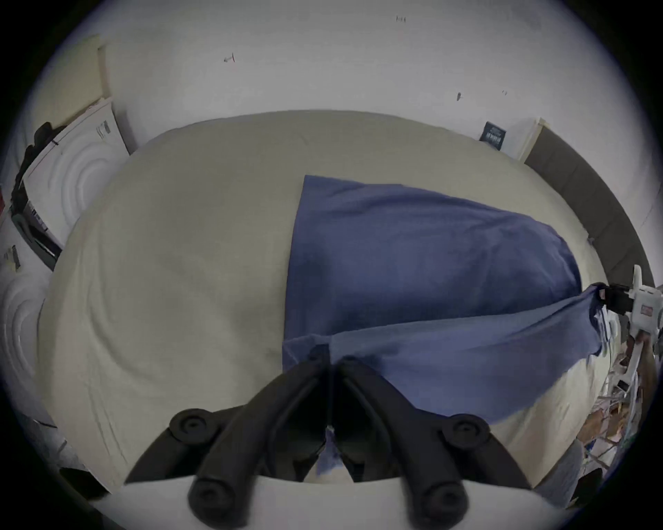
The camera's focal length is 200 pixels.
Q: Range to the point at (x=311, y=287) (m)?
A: 0.179
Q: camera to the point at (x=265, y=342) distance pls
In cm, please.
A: 15.5
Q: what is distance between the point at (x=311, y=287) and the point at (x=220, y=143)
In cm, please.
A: 47.2
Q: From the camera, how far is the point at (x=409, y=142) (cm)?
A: 42.7
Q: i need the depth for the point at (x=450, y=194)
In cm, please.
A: 29.8
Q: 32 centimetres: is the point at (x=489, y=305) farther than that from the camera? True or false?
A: false
